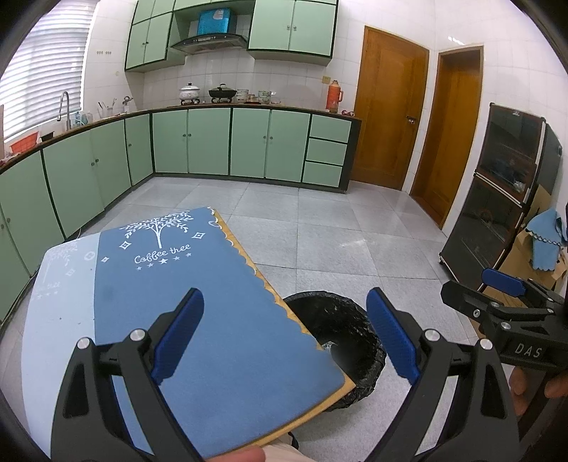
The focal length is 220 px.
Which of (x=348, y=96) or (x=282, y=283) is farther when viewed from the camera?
(x=348, y=96)

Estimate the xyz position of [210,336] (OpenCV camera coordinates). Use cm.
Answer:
(-11.1, 15.1, 28.1)

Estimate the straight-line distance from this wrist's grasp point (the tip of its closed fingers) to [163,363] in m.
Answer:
0.084

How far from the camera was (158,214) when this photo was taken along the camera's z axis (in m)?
1.486

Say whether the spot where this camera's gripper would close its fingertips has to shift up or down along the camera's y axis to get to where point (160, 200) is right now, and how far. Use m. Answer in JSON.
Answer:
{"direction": "up", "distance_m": 0.326}

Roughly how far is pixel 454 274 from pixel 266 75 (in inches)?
103.11

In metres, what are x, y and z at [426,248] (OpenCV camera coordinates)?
(1.139, 0.121, 1.508)

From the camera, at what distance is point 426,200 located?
234.6 cm

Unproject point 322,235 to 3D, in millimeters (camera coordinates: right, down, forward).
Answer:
(255, 12, 1499)

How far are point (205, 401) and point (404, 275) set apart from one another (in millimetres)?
1320

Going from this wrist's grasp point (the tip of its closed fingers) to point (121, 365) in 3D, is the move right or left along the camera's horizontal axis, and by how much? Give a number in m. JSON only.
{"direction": "left", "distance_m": 0.057}

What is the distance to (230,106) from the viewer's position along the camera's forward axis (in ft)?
5.708

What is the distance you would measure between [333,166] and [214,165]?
1193mm

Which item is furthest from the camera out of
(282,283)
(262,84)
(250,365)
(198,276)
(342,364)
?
(262,84)

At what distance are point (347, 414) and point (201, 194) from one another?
1.895 metres

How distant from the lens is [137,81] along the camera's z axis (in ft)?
5.839

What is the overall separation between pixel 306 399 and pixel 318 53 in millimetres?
2282

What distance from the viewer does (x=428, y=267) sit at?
1302 millimetres

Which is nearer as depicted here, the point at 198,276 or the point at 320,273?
the point at 198,276

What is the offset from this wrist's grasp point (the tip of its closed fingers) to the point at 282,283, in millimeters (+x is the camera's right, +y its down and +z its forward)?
(-20, 219, 949)

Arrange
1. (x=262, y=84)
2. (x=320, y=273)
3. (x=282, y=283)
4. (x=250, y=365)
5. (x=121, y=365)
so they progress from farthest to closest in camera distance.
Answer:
(x=262, y=84) > (x=320, y=273) > (x=282, y=283) > (x=250, y=365) > (x=121, y=365)

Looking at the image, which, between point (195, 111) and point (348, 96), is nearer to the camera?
point (195, 111)

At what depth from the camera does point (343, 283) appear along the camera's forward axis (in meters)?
1.126

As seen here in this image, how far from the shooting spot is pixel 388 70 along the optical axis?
182.3cm

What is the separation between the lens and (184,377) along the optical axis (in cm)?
21.8

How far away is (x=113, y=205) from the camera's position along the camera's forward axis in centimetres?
151.5

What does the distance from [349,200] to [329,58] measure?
1444 millimetres
